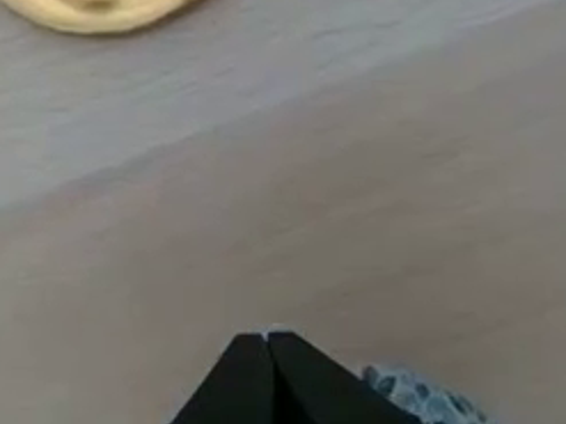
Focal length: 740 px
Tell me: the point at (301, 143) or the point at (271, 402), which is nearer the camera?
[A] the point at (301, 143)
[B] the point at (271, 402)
B
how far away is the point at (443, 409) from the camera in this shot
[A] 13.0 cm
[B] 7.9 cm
A
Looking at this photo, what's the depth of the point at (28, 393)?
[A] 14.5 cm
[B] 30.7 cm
A
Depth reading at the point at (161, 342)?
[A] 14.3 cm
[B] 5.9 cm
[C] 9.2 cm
A
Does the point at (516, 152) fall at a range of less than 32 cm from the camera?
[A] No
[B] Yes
B
